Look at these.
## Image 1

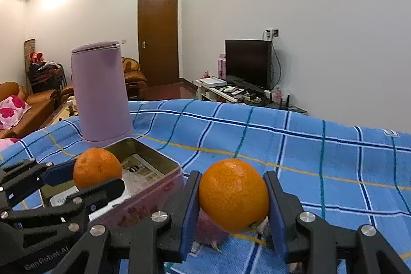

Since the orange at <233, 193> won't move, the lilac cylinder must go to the right in the image to meet it.
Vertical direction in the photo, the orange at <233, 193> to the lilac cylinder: up.
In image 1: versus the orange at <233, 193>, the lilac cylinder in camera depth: farther
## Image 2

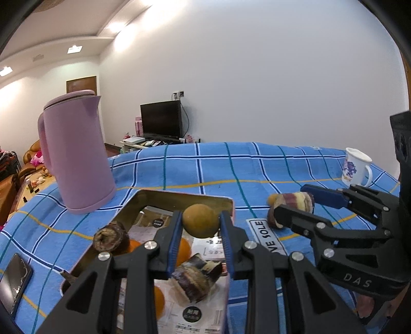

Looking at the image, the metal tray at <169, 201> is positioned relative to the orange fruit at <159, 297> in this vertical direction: up.
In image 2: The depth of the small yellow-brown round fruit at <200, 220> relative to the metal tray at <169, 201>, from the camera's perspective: closer.
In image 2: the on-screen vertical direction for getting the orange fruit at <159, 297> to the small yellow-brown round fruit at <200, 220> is up
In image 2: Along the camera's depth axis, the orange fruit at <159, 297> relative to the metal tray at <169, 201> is closer.
